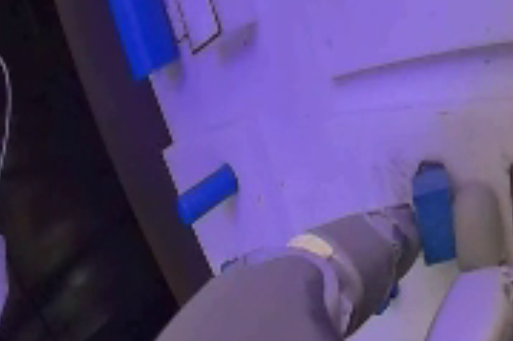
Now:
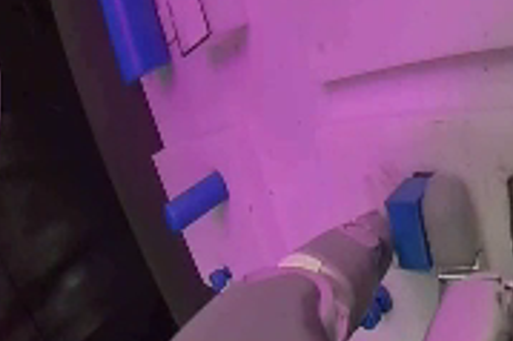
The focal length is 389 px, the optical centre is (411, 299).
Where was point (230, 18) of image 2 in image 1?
[240, 16]
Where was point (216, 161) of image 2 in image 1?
[226, 155]
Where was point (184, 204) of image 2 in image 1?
[195, 198]
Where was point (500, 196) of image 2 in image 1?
[502, 183]
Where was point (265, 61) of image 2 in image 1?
[274, 57]
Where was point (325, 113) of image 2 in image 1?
[333, 106]
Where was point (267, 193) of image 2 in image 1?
[277, 185]
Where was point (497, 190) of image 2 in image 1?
[499, 178]
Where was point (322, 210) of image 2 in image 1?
[331, 200]
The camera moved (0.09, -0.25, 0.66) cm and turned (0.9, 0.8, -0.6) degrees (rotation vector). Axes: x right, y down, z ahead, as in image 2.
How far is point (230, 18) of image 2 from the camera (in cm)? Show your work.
Same point in image 1: (240, 16)
Lens distortion: too large to triangulate
Depth by eye ≈ 15.1 cm
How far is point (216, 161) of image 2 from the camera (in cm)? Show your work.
Same point in image 1: (226, 155)
Lens distortion: too large to triangulate
Depth by eye ≈ 21.7 cm
